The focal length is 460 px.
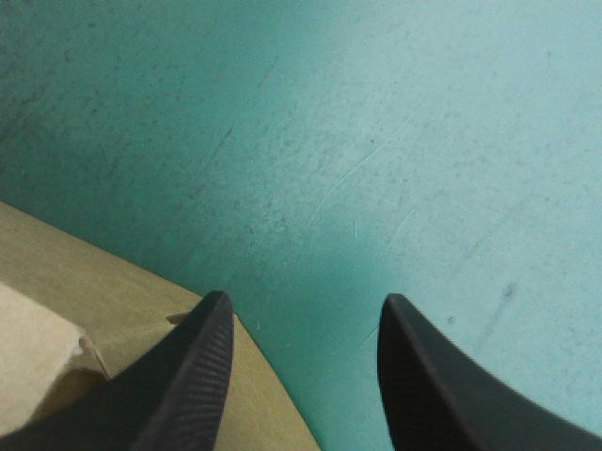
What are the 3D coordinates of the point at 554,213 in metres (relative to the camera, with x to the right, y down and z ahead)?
(0.147, 0.006, 0.272)

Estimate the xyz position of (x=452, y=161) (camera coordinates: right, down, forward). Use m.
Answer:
(0.091, -0.025, 0.278)

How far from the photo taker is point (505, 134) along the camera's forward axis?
277 mm

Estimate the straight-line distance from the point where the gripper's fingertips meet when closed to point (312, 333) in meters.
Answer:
0.162

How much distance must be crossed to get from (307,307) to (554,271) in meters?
0.144

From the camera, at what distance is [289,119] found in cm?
28.7

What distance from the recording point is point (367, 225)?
279mm

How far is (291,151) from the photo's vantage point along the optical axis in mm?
286

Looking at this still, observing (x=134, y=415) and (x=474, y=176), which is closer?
(x=134, y=415)

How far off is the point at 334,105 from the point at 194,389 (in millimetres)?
226

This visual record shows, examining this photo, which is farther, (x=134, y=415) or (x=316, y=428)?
(x=316, y=428)

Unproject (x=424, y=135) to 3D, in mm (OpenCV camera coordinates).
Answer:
(75, -41, 280)

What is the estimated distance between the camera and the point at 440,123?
0.919ft

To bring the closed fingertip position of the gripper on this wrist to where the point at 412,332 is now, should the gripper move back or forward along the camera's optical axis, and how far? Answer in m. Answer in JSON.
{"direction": "back", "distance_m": 0.025}

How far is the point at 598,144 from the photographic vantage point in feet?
0.893

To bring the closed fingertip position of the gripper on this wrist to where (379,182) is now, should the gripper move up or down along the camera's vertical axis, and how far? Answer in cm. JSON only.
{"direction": "up", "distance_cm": 4.5}

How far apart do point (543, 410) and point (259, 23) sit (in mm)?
271

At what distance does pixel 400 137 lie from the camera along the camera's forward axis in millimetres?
281

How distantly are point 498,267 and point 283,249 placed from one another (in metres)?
0.126

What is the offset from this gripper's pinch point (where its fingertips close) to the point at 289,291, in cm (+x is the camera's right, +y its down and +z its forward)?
(-0.8, 2.1, 15.8)

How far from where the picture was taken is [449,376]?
0.268ft

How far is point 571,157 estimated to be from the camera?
0.895ft

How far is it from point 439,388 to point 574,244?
9.23 inches

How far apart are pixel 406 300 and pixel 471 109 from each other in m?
0.200
